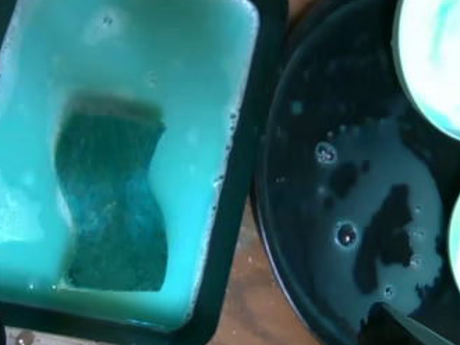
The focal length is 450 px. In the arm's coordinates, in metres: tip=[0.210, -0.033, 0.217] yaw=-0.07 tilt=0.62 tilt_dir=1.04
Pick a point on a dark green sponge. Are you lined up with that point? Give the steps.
Dark green sponge: at (113, 128)
Going straight down, the gripper lands at: (83, 244)
Offset right in the picture ≈ 0.018 m
Offset up in the picture ≈ 0.076 m
Picture right, in the arm's axes = (cos(yaw), sin(yaw)) = (cos(-0.07), sin(-0.07)) = (0.998, -0.070)
Picture up, in the arm's axes = (-sin(yaw), cos(yaw)) = (0.070, 0.998)
Move = offset right * picture right + offset up * picture up = 0.018 * (0.998, -0.070) + 0.076 * (0.070, 0.998) = (0.023, 0.075) m
Target = tip + move = (0.210, -0.033) + (0.023, 0.075) = (0.233, 0.042) m
Distance to move = sqrt(0.023^2 + 0.075^2) = 0.078 m
Lined up (within 0.02 m)? 0.078 >= 0.02, so no
